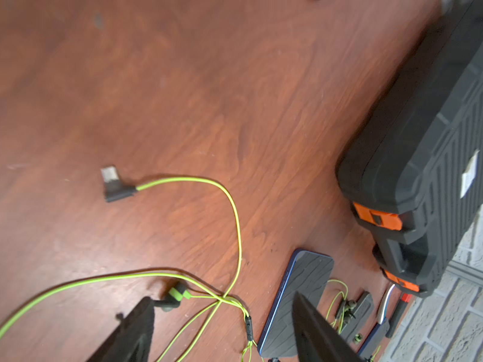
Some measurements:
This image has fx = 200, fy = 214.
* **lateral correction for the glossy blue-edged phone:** Right
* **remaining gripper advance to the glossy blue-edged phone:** 14 cm
